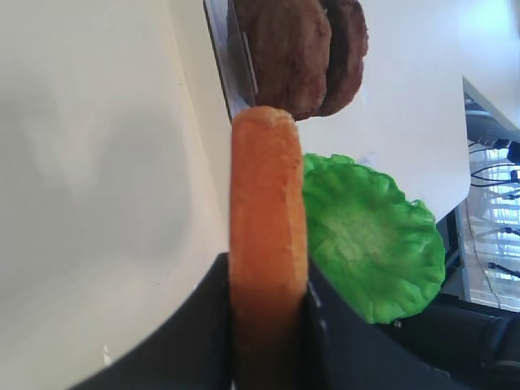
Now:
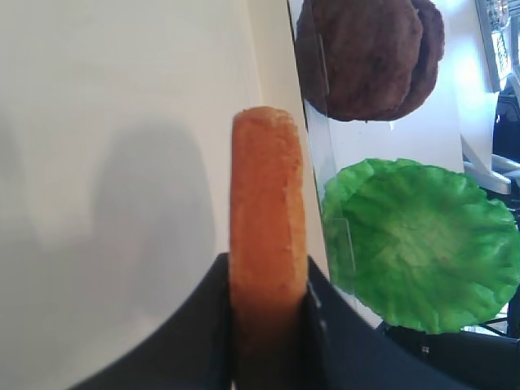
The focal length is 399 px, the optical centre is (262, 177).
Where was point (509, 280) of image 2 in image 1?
[433, 278]
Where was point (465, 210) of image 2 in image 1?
[391, 209]
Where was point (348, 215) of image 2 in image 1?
hidden
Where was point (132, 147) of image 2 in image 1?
[35, 169]
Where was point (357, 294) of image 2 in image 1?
hidden
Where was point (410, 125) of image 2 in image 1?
[390, 100]
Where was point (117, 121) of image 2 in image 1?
[16, 148]
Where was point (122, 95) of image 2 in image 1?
[20, 122]
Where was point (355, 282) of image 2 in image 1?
hidden
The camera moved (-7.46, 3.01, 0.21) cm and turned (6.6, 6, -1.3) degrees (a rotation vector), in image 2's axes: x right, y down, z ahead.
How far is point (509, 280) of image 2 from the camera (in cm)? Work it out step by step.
Match in image 1: (433, 278)
Lens distortion: small
With the camera's turn undone = (433, 278) rotated by (-6.6, -6, 1.3) degrees = (388, 327)
Shift in x = 388 - 509 = -121 px
Pixels from centre = 388 - 262 = 126 px
Depth = (focal length * move right - pixels from centre * move ahead) / shift = (399 * (-7.46) - 126 * 0.21) / (-121) = (-2976.54 - 26.46) / (-121) = -3003 / (-121) = 24.8 cm
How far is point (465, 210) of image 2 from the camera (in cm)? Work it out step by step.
Match in image 1: (391, 209)
Lens distortion: small
With the camera's turn undone = (391, 209) rotated by (-6.6, -6, 1.3) degrees = (347, 257)
Shift in x = 347 - 465 = -118 px
Pixels from centre = 347 - 262 = 85 px
Depth = (focal length * move right - pixels from centre * move ahead) / shift = (399 * (-7.46) - 85 * 0.21) / (-118) = (-2976.54 - 17.85) / (-118) = -2994.39 / (-118) = 25.4 cm
